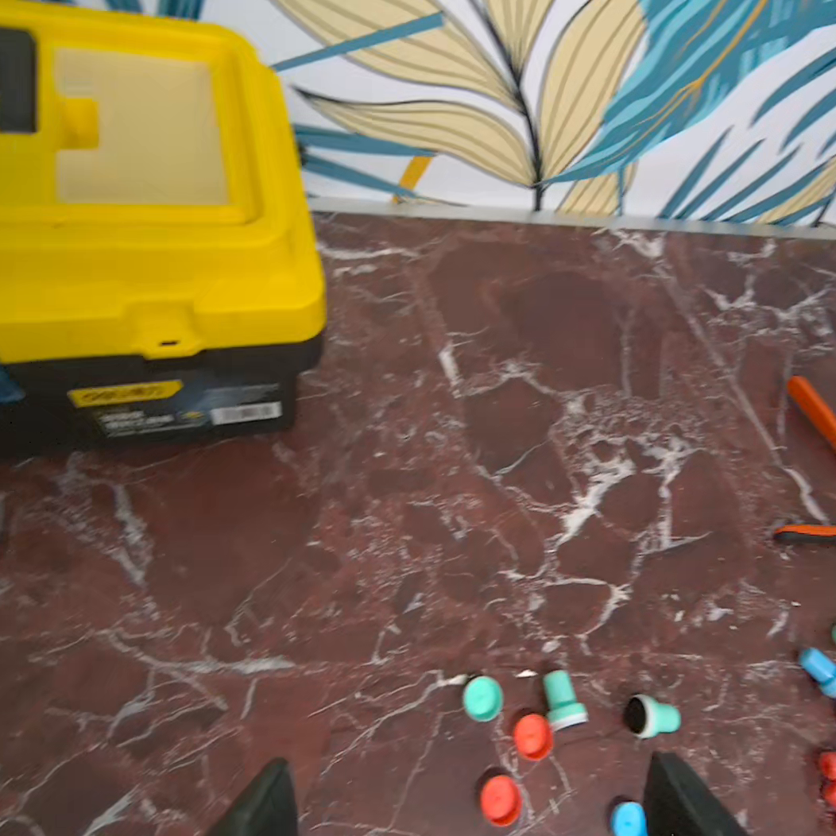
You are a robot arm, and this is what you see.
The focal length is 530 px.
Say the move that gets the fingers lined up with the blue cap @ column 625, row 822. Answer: Right 4.1 inches, then down 10.8 inches.
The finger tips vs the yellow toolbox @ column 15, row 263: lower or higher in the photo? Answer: Lower.
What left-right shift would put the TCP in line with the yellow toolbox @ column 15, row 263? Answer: Left 7.3 inches.
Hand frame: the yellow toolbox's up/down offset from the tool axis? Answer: Up 2.4 inches.
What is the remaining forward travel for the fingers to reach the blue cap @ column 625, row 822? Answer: Approx. 6.4 inches.
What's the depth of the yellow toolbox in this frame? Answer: Approx. 8.5 inches.
